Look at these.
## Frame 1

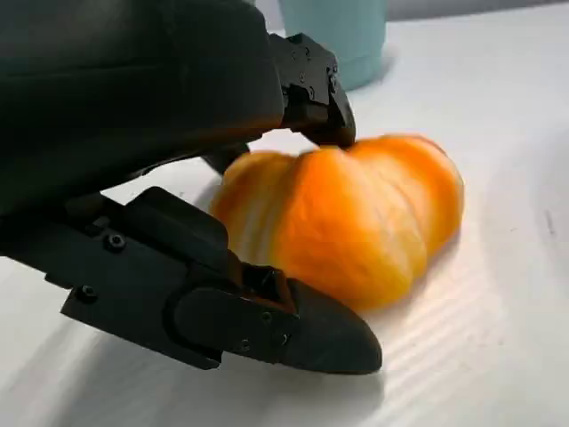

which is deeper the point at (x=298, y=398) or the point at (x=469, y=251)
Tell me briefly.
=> The farther one is the point at (x=469, y=251).
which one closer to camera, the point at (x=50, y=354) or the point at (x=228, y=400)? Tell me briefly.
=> Should be the point at (x=228, y=400).
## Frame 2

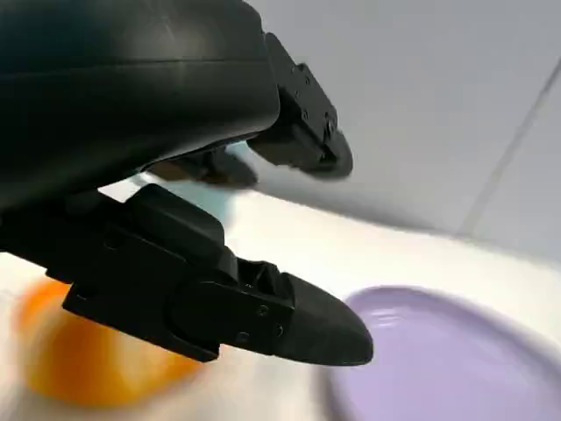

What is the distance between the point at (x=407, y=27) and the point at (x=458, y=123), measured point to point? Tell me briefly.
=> 13 cm
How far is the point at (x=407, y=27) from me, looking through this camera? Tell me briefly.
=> It's 38 cm away.
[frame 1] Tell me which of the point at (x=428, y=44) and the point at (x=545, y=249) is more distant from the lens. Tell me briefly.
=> The point at (x=428, y=44), I'd say.
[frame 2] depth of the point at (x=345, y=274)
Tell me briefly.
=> Roughly 34 cm from the viewpoint.
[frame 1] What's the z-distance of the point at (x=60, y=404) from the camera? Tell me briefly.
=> The point at (x=60, y=404) sits about 13 cm away.
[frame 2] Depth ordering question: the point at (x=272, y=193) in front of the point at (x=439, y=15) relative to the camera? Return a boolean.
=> False
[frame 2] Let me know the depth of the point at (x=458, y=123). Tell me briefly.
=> Somewhere near 42 cm.
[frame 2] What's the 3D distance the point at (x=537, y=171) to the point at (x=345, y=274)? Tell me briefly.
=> My estimate is 30 cm.
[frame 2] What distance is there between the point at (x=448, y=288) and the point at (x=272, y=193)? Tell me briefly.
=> 26 cm or so.
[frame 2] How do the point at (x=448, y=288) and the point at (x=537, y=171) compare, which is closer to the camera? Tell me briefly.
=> Closer: the point at (x=448, y=288)
